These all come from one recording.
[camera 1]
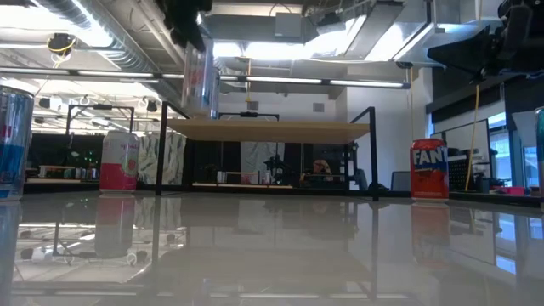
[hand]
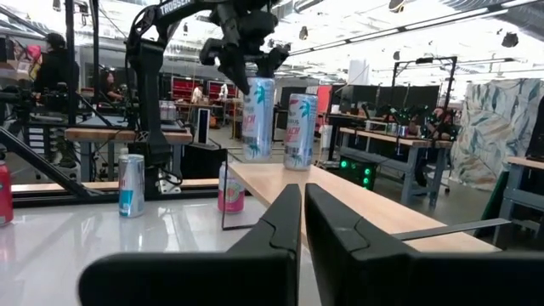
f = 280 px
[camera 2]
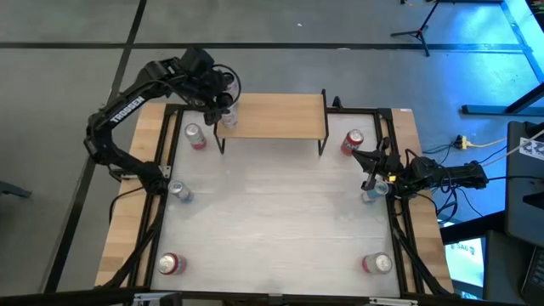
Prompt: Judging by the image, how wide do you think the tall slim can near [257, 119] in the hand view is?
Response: ~2.2 in

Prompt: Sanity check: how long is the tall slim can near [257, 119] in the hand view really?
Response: ~5.8 in

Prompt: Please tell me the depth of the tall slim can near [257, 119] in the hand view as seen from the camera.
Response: ~19.6 in

